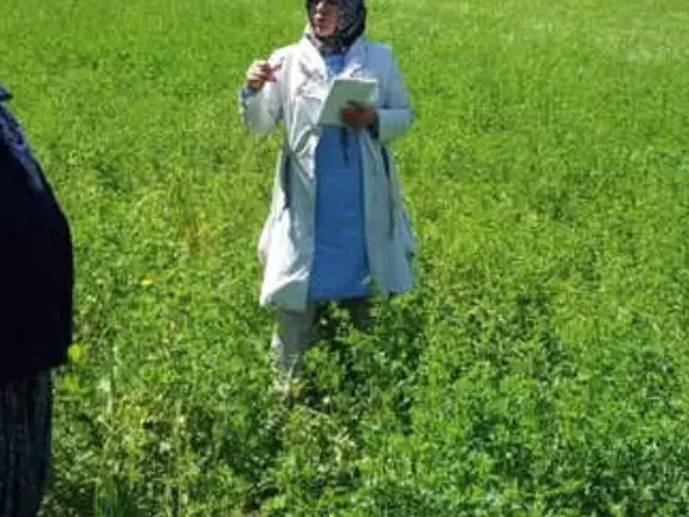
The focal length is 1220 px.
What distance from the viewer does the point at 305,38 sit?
222 inches

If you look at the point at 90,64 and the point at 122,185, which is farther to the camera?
the point at 90,64

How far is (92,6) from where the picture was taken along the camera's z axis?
71.5ft

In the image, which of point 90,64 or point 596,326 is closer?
point 596,326

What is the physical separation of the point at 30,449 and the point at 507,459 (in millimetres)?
1548

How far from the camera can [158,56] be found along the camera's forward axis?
639 inches

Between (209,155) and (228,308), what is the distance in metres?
4.98

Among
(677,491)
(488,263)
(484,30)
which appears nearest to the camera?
(677,491)

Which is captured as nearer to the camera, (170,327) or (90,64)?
(170,327)

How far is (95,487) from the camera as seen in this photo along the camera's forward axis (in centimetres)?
461

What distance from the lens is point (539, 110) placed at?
519 inches

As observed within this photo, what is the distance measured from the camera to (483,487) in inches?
145

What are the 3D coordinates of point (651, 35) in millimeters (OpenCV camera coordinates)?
(6085, -4406, 23535)

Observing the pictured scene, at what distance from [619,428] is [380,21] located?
19128 mm

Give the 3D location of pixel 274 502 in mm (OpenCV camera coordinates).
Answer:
(-203, 727, 3736)

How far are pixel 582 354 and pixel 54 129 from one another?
22.9 ft

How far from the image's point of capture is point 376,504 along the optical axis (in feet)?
11.8

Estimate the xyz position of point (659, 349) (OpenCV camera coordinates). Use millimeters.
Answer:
(1323, 384, 5049)

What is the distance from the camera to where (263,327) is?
6177mm

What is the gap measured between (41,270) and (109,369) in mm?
1422

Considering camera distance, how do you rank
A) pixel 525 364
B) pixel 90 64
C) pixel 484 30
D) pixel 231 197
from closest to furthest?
pixel 525 364 < pixel 231 197 < pixel 90 64 < pixel 484 30

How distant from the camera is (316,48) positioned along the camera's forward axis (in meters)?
5.55

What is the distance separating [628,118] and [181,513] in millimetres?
9702
